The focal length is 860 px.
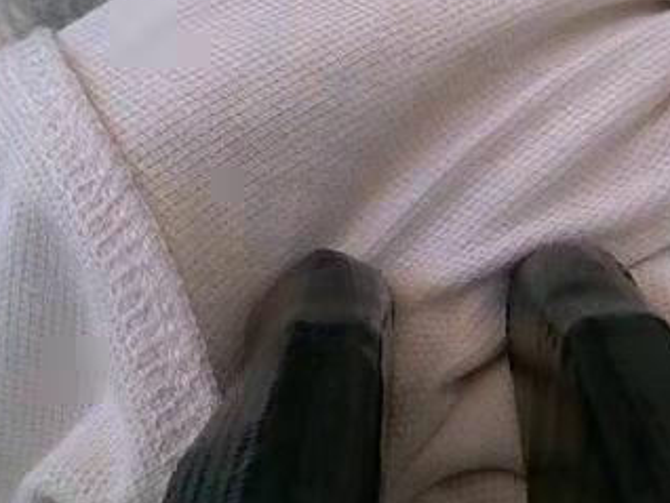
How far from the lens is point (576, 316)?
0.262 feet

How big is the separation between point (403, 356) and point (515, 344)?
0.042ft

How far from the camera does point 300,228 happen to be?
98mm

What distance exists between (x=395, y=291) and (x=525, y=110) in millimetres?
27

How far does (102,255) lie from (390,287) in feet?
0.108

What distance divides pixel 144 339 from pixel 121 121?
23 mm

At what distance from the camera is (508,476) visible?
0.320ft

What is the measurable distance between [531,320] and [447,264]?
15mm

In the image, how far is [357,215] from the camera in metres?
0.101

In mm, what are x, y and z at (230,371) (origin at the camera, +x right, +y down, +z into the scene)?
(-11, 13, 93)

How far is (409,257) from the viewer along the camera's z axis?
10.1cm

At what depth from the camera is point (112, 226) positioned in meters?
0.088

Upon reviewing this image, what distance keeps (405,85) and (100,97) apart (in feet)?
0.111

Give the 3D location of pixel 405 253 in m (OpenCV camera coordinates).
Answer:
(0.008, 0.000, 0.101)

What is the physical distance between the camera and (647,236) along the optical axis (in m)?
0.097

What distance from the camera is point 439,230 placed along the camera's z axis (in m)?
0.101

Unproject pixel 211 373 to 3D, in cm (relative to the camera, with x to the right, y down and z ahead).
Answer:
(-1.2, 1.2, 8.6)

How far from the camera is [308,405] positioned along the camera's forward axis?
6.8 centimetres
